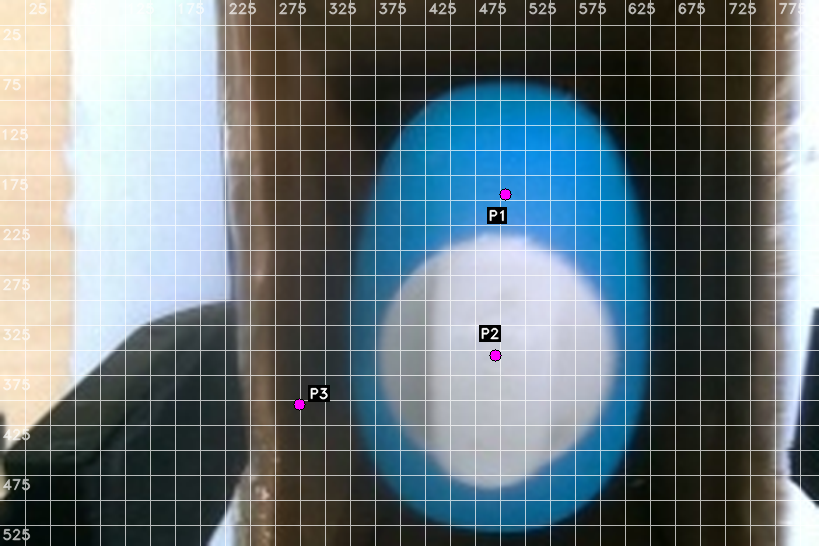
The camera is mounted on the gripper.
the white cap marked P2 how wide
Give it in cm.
3.2 cm, roughly.
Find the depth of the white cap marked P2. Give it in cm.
It's about 10.1 cm away.
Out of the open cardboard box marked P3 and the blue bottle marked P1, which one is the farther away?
That's the open cardboard box.
